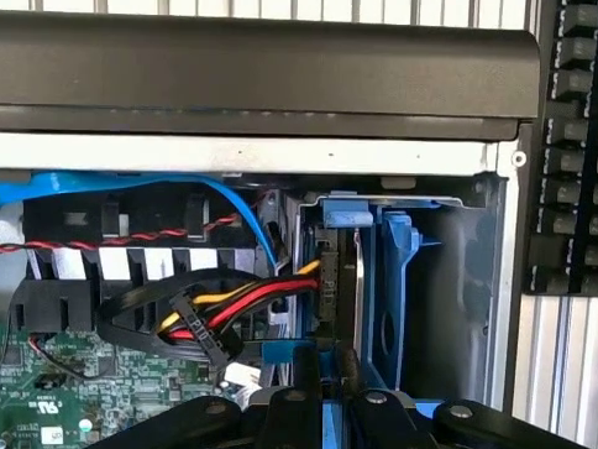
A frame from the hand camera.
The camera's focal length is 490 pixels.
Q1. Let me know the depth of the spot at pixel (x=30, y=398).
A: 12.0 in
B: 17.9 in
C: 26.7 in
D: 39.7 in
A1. A: 12.0 in

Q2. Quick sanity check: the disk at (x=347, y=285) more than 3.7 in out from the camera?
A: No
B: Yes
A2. B: Yes

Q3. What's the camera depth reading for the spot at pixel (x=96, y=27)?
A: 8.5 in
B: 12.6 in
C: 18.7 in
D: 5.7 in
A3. D: 5.7 in

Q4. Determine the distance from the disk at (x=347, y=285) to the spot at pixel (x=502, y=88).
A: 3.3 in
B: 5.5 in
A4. A: 3.3 in

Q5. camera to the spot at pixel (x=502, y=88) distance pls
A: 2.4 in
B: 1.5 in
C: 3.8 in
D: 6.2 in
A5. D: 6.2 in

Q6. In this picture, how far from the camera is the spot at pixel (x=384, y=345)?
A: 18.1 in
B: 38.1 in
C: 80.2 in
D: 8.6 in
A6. D: 8.6 in

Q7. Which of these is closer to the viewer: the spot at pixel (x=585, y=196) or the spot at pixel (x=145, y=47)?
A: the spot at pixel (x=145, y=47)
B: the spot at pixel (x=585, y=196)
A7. A: the spot at pixel (x=145, y=47)

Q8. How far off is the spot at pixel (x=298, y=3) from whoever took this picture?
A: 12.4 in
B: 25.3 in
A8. A: 12.4 in

